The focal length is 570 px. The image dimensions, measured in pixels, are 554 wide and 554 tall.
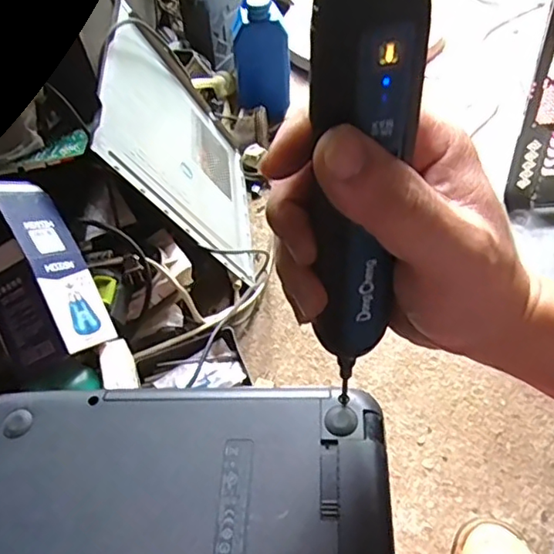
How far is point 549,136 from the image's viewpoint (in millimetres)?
883

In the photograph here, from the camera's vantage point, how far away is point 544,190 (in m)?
0.964

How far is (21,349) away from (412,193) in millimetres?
547

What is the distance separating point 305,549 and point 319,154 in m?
0.187

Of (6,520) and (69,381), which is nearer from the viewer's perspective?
(6,520)

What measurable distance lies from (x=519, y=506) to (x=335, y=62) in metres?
0.723

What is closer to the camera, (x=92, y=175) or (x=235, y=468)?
(x=235, y=468)

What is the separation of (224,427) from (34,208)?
1.390ft

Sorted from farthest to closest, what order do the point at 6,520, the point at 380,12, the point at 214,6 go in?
the point at 214,6, the point at 6,520, the point at 380,12

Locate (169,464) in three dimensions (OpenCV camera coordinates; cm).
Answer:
(-5.6, 9.7, 29.4)

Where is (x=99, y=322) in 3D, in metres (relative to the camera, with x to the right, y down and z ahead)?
(-0.200, 0.052, 0.642)

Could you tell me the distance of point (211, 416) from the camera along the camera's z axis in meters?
0.310

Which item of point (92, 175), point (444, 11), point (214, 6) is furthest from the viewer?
point (444, 11)

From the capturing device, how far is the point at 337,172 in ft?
0.559

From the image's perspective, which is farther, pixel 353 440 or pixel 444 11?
pixel 444 11

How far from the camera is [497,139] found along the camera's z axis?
3.847 feet

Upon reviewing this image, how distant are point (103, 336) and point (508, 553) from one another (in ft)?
1.708

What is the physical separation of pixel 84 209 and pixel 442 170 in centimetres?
65.0

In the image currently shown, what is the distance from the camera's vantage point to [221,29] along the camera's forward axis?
3.622 feet

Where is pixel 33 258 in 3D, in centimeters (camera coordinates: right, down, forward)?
(-25.1, -1.9, 59.0)

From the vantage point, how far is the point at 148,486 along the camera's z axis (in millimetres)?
288

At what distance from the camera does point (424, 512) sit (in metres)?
0.732

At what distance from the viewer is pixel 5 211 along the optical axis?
1.920ft
